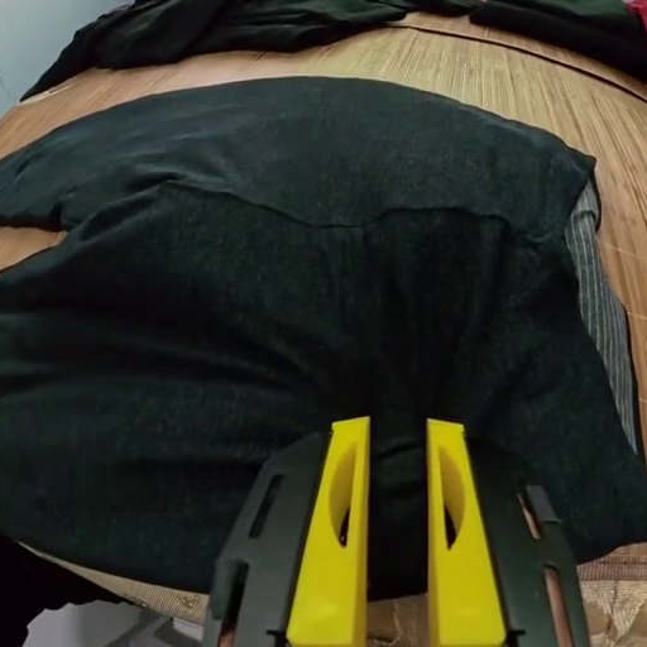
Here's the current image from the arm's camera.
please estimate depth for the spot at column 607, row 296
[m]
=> It's 0.177 m away.
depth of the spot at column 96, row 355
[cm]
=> 19.0 cm, roughly.
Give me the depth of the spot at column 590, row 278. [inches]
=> It's about 7.1 in away.
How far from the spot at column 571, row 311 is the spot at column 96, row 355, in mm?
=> approx 269 mm
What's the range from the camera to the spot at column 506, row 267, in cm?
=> 17.6 cm.
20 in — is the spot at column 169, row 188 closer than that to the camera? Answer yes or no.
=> Yes
